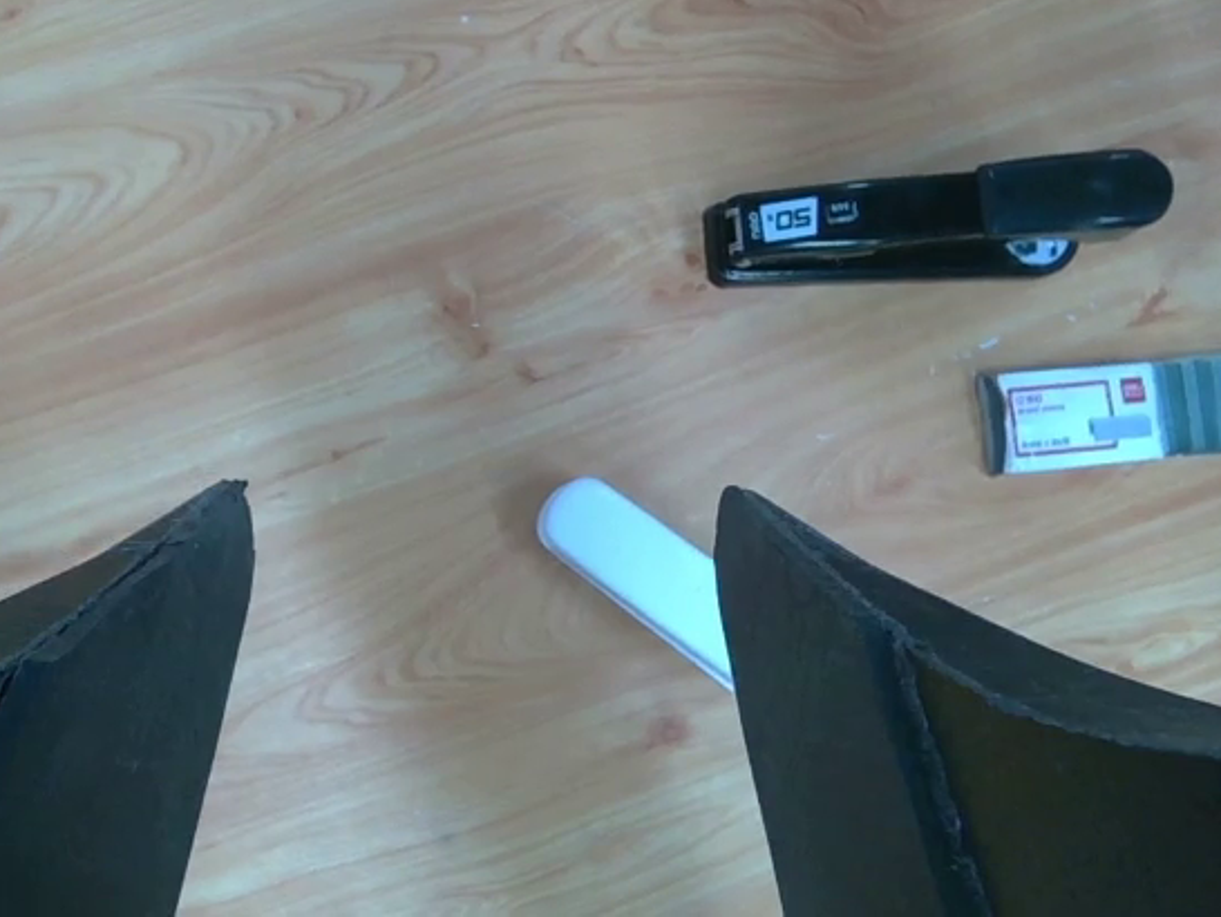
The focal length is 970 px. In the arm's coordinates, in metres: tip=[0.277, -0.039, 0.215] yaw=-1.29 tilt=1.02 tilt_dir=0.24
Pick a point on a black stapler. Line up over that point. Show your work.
Black stapler: at (996, 222)
Where the gripper would land: (439, 510)
Offset right in the image ≈ 0.185 m
Offset up in the image ≈ 0.099 m
Image right, in the arm's axes = (cos(yaw), sin(yaw)) = (cos(-1.29), sin(-1.29)) = (0.277, -0.961)
Image up, in the arm's axes = (-sin(yaw), cos(yaw)) = (0.961, 0.277)
Move = offset right * image right + offset up * image up = 0.185 * (0.277, -0.961) + 0.099 * (0.961, 0.277) = (0.146, -0.150) m
New position = tip + move = (0.277, -0.039) + (0.146, -0.150) = (0.423, -0.189) m
Distance to move = sqrt(0.146^2 + (-0.150)^2) = 0.209 m
Lined up already (within 0.02 m)? 0.209 >= 0.02, so no
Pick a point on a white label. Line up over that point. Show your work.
White label: at (1081, 412)
Where the gripper would land: (439, 510)
Offset right in the image ≈ 0.247 m
Offset up in the image ≈ 0.040 m
Image right, in the arm's axes = (cos(yaw), sin(yaw)) = (cos(-1.29), sin(-1.29)) = (0.277, -0.961)
Image up, in the arm's axes = (-sin(yaw), cos(yaw)) = (0.961, 0.277)
Move = offset right * image right + offset up * image up = 0.247 * (0.277, -0.961) + 0.040 * (0.961, 0.277) = (0.107, -0.226) m
New position = tip + move = (0.277, -0.039) + (0.107, -0.226) = (0.384, -0.265) m
Distance to move = sqrt(0.107^2 + (-0.226)^2) = 0.250 m
Lined up already (within 0.02 m)? 0.250 >= 0.02, so no
